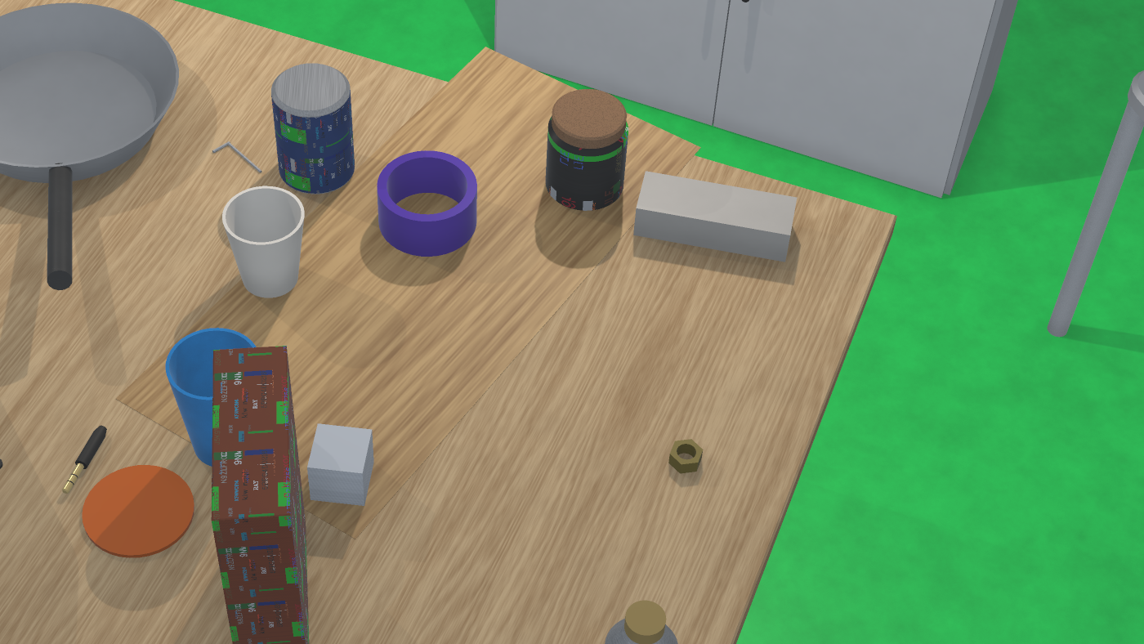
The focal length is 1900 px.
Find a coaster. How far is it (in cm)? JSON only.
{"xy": [138, 511], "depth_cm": 158.6}
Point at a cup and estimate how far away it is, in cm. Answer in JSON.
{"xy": [261, 225], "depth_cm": 175.5}
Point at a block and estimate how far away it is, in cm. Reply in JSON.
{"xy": [714, 216], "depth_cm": 179.5}
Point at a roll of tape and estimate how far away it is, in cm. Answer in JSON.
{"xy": [427, 180], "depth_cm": 183.7}
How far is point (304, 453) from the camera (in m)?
1.637
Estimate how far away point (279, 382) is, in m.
1.389
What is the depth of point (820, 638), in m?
2.320
